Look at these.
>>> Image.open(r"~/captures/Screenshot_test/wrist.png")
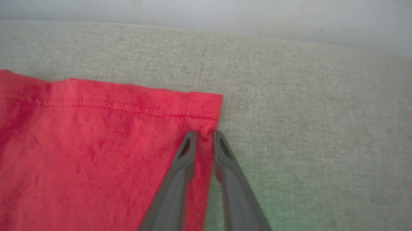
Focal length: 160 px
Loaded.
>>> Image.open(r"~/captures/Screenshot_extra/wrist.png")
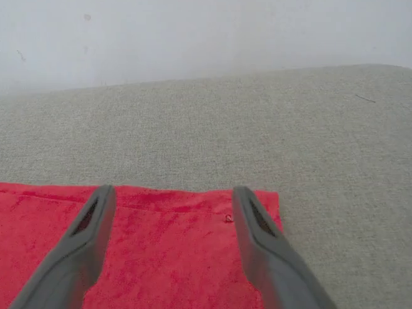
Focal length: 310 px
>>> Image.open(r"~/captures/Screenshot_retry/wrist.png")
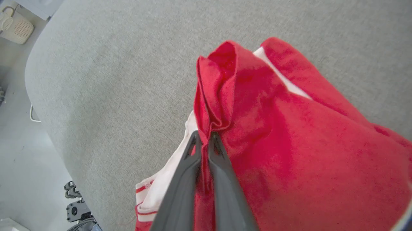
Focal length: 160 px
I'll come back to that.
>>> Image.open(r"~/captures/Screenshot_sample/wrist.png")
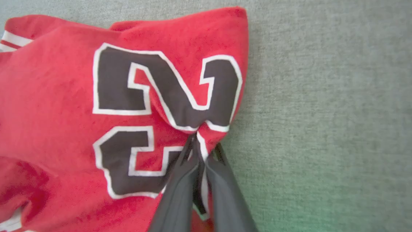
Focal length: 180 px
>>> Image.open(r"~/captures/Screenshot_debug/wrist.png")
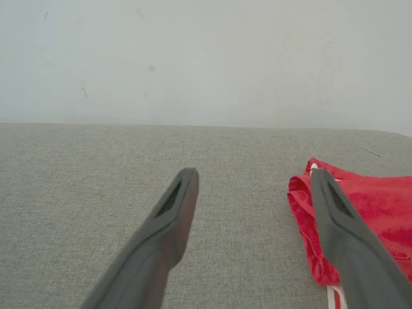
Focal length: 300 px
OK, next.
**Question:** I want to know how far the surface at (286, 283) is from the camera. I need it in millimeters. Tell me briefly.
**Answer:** I'd estimate 202 millimeters.

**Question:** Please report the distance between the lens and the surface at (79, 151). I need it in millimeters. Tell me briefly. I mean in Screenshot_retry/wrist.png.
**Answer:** The camera is 189 millimeters from the surface at (79, 151).

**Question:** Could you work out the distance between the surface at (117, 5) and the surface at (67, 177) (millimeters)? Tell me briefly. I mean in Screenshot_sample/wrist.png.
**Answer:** Straight line: 126 millimeters.

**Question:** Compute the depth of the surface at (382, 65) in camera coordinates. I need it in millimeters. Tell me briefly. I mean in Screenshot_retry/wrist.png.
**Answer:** Roughly 110 millimeters.

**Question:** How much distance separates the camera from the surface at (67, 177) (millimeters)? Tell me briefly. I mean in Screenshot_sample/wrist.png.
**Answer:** 110 millimeters, roughly.

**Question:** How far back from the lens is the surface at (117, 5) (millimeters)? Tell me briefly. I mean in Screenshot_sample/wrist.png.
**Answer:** 131 millimeters, roughly.

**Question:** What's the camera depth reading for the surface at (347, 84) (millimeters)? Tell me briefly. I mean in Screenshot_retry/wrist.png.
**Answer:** Estimated at 117 millimeters.

